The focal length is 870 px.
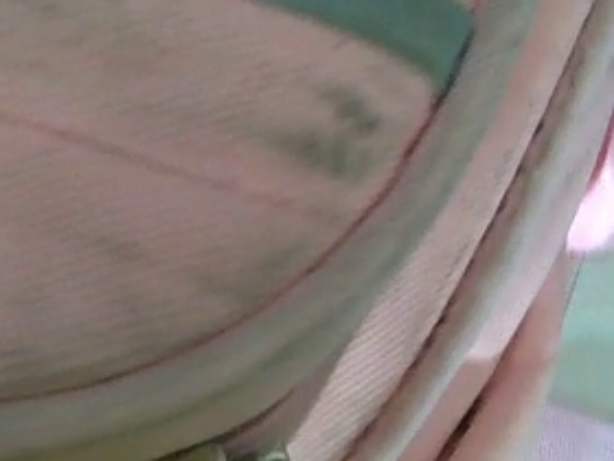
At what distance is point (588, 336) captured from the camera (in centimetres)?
28.5

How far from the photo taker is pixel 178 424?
83 millimetres

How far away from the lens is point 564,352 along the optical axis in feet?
0.918

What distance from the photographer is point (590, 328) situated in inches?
11.27

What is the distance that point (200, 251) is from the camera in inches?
3.58

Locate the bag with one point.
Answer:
(42, 137)

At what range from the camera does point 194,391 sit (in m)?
0.082
